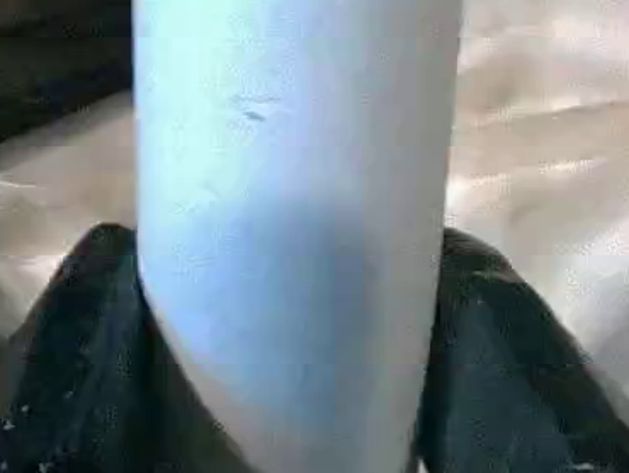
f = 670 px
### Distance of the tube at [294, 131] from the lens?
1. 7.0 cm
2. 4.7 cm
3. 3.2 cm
1.

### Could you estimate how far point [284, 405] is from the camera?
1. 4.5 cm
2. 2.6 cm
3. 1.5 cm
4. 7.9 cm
4.

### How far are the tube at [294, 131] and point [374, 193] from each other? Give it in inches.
0.4 in.

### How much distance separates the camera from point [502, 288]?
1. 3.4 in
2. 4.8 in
1.

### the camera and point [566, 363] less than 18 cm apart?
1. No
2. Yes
2.

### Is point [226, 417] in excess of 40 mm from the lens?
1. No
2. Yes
2.

